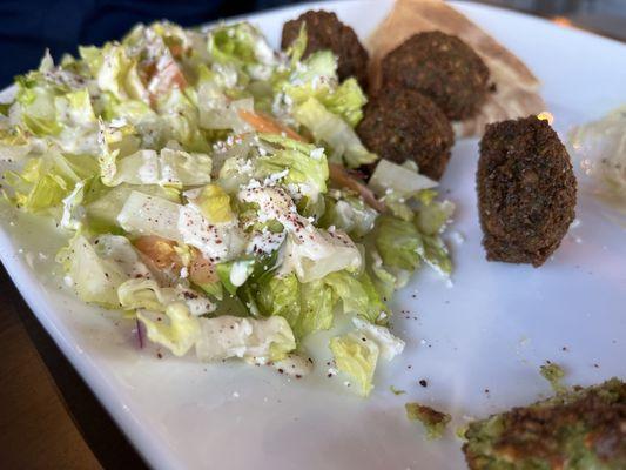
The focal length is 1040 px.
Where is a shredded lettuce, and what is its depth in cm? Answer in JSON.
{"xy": [332, 133], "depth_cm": 34.4}
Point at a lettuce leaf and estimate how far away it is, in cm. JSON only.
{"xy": [317, 300], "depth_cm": 29.1}
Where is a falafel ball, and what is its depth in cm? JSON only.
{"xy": [524, 190], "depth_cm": 30.5}
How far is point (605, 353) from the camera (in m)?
0.289
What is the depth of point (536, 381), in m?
0.281
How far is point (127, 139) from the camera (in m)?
0.303
